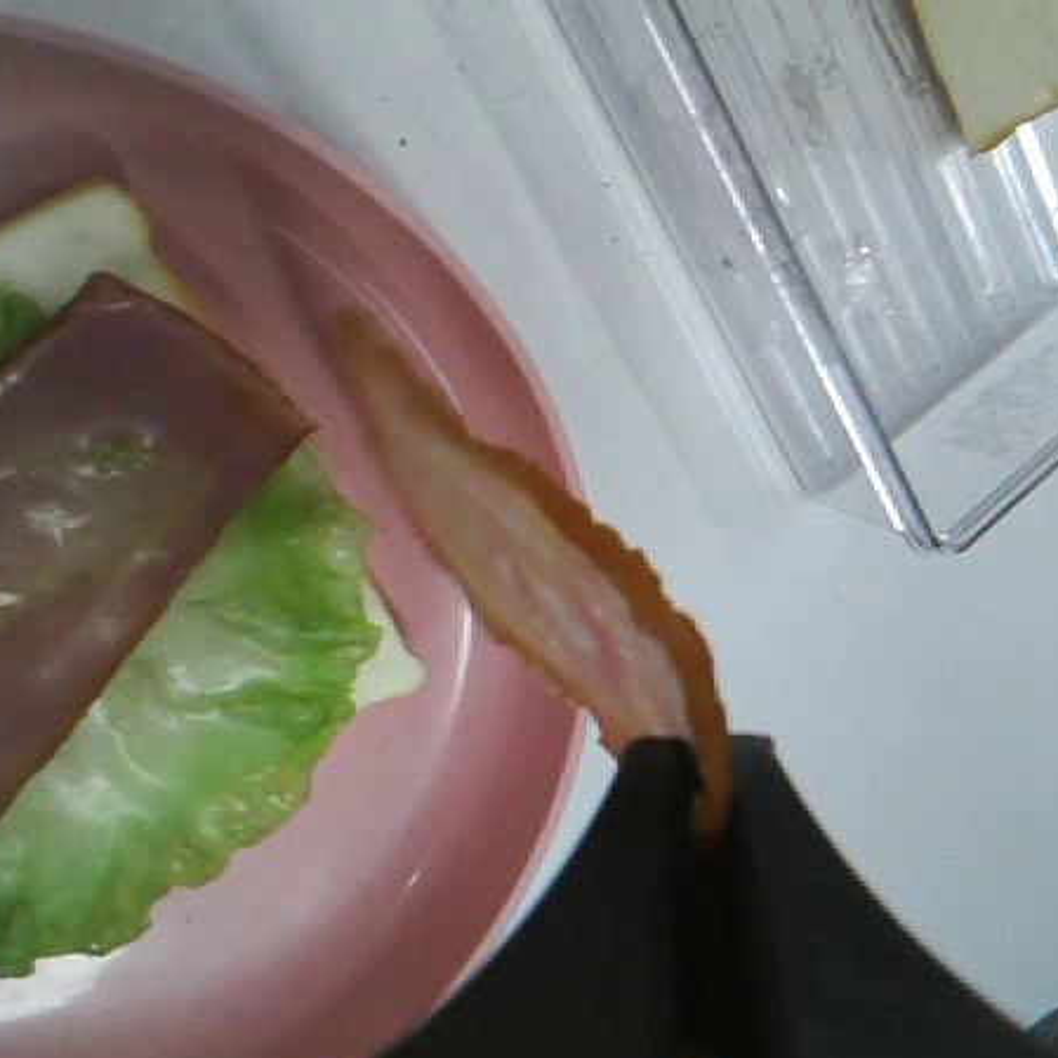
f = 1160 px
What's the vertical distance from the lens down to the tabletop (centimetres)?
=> 24.6
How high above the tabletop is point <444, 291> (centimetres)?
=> 2.7
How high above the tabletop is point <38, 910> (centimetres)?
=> 3.0
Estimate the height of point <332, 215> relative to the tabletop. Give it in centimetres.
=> 2.1
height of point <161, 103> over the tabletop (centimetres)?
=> 2.4
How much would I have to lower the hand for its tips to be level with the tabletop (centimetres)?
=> 14.6
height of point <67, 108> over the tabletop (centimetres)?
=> 1.7
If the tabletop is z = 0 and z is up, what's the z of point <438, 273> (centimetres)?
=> 3.0
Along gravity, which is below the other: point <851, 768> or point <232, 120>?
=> point <851, 768>
